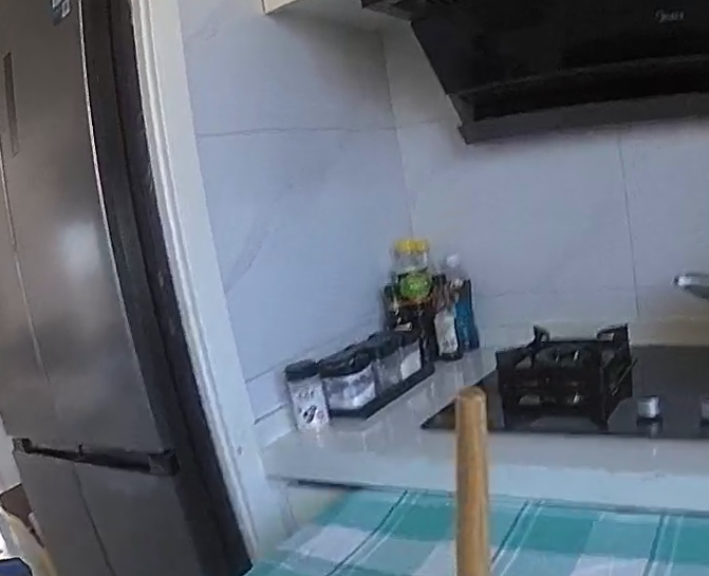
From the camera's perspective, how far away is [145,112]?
92.5cm

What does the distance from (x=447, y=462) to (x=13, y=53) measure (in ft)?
3.939

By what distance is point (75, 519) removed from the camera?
4.667ft

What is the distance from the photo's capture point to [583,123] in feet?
3.681

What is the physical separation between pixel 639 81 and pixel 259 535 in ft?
3.277

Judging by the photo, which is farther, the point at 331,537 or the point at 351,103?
the point at 351,103

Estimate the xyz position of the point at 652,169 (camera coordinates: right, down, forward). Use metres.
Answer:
(0.547, -0.247, 1.132)

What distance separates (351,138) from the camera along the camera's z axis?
129.5 cm

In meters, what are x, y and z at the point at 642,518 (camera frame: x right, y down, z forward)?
(0.326, 0.255, 0.650)

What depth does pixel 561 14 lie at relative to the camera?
0.994 m

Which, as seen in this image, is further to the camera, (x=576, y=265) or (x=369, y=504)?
(x=576, y=265)

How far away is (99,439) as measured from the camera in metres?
1.231

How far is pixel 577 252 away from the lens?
1249 millimetres

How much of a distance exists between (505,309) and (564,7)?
0.649 metres

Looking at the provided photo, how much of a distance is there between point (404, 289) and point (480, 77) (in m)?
0.444

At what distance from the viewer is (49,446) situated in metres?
1.418

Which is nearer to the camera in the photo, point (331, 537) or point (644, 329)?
point (331, 537)
